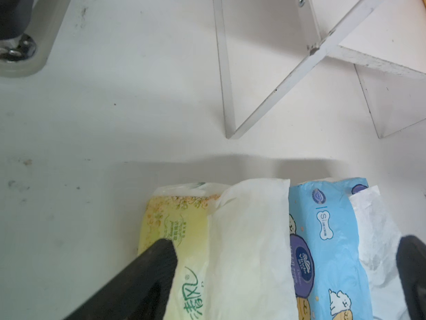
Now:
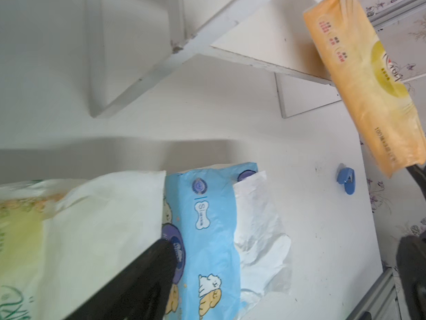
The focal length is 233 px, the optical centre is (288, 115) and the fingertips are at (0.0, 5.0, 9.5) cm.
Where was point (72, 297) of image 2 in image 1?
[229, 288]
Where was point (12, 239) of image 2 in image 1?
[190, 228]
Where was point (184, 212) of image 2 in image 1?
[307, 221]
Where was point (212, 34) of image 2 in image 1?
[344, 31]
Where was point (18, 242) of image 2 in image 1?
[193, 231]
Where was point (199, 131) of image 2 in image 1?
[305, 150]
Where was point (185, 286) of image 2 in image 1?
[317, 299]
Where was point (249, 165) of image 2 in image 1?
[359, 179]
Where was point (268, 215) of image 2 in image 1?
[389, 233]
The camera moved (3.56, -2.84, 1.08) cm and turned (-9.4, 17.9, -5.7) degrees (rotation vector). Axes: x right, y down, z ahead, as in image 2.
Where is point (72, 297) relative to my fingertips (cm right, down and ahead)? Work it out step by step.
Match in image 1: (229, 288)
Lens distortion: small
Without the rotation = (229, 288) rotated by (9.4, -17.9, 5.7) degrees = (137, 244)
Parallax in x = 137 − 72 = 65 px
Pixels from centre = 137 − 288 = -151 px
Depth = (focal length × move right − pixels from centre × move ahead) ÷ parallax = (233 × 3.56 − (-151) × 1.08) ÷ 65 = (829.48 − (-163.08)) ÷ 65 = 992.56 ÷ 65 = 15.3 cm
Right of the camera ≈ -14.2 cm
Down from the camera ≈ 11.2 cm
Offset = (right, down, depth) − fingertips = (-14.2, 11.2, 15.3) − (0.0, 5.0, 9.5) = (-14.2, 6.2, 5.8) cm
If I closed now, would that point be between the fingertips? no
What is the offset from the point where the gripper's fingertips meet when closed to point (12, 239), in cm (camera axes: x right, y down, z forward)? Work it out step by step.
Match in image 1: (190, 228)
Lens distortion: small
Without the rotation = (190, 228) rotated by (9.4, -17.9, 5.7) degrees = (87, 187)
Parallax in x = 87 − 12 = 75 px
Pixels from centre = 87 − 288 = -201 px
Depth = (focal length × move right − pixels from centre × move ahead) ÷ parallax = (233 × 3.56 − (-201) × 1.08) ÷ 75 = (829.48 − (-217.08)) ÷ 75 = 1046.56 ÷ 75 = 14.0 cm
Right of the camera ≈ -16.6 cm
Down from the camera ≈ 6.9 cm
Offset = (right, down, depth) − fingertips = (-16.6, 6.9, 14.0) − (0.0, 5.0, 9.5) = (-16.6, 1.9, 4.5) cm
If I closed now, would that point be between the fingertips? no
